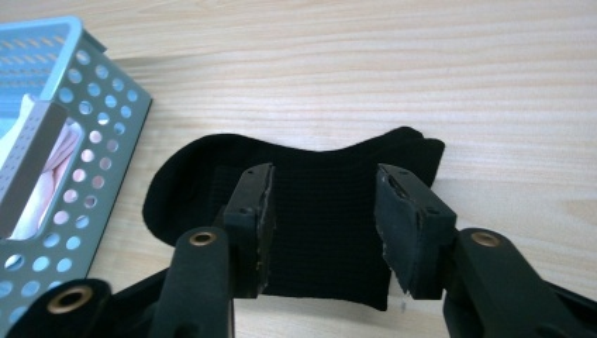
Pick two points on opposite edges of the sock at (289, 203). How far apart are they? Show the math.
True span: about 9.0 cm
Endpoints: (277, 295), (297, 150)
Span in the image = sqrt((297 - 277)^2 + (295 - 150)^2) = 146 px
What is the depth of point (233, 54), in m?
0.27
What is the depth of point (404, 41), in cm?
22.2
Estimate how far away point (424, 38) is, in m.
0.22
